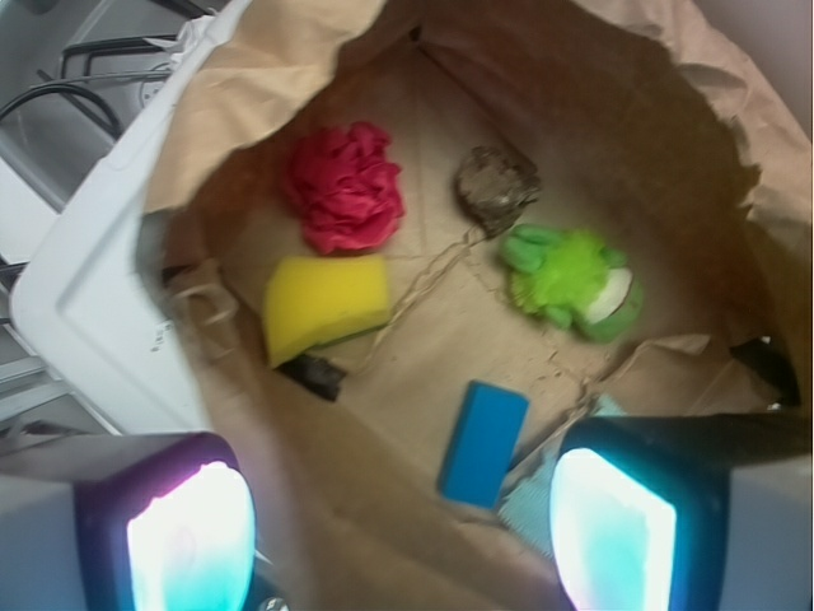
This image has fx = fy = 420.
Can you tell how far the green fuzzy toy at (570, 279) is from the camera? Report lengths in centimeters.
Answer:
18.5 cm
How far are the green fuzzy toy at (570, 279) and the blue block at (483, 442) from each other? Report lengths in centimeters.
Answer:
9.1 cm
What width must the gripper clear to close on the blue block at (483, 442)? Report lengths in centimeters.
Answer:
3.2 cm
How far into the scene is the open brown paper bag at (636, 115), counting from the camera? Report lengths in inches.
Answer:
6.3 in
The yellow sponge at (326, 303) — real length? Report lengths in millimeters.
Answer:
58 mm
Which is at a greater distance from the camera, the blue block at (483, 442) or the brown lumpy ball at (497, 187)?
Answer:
the blue block
